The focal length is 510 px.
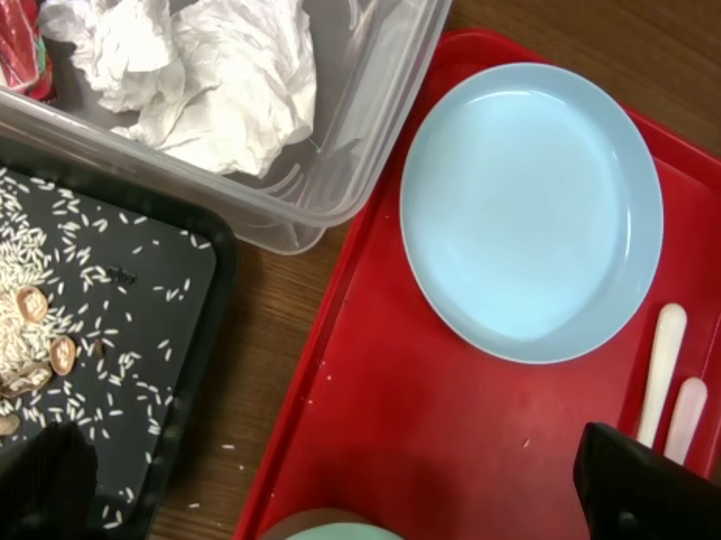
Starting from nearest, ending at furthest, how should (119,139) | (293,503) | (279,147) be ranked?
(119,139) < (279,147) < (293,503)

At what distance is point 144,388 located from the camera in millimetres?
264

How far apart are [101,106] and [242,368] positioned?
15.8 centimetres

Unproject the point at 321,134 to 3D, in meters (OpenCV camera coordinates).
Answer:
(-0.023, -0.079, 0.294)

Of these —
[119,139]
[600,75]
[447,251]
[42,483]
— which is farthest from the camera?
[600,75]

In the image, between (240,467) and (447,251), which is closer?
(240,467)

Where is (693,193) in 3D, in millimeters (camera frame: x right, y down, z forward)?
(240, -55, 374)

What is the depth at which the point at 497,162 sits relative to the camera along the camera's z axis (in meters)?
0.326

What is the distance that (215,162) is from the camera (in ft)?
0.822

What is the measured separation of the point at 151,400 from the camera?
26.5 cm

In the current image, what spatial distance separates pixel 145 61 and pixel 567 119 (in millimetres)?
260

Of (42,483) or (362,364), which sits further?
(362,364)

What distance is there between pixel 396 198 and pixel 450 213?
3.6 centimetres

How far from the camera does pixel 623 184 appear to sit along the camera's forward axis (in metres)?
0.343

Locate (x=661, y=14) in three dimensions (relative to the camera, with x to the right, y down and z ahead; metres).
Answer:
(0.217, -0.185, 0.373)

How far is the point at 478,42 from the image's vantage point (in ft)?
1.033

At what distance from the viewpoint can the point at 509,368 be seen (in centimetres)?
32.9

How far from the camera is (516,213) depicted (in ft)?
1.082

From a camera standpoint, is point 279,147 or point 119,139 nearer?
point 119,139

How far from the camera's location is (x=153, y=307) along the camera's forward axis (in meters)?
0.266

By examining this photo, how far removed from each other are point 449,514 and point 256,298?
0.588ft

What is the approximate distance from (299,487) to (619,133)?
11.78 inches

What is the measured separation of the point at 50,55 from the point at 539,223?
29.8 centimetres
